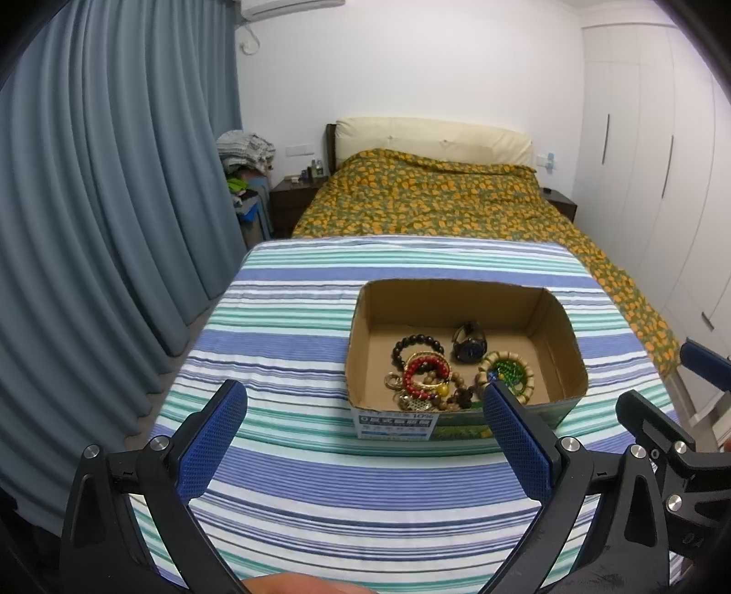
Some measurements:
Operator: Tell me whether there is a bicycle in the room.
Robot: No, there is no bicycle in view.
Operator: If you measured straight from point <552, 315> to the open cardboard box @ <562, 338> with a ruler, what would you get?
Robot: 1.7 inches
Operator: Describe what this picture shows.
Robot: In a bedroom, dark gripper jaws with blue pads reach toward an open box of beaded jewellery on a striped surface, with a bed behind it.
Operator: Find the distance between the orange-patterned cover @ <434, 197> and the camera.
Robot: 70.0 inches
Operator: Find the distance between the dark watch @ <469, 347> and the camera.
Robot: 14.9 inches
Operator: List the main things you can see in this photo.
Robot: A cardboard box of bracelets, a striped cloth, gripper jaws, a bed, curtains and white wardrobes are in view.
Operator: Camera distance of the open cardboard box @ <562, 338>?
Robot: 13.0 inches
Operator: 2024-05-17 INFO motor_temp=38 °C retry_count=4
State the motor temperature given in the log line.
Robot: The motor temperature is 38 °C.
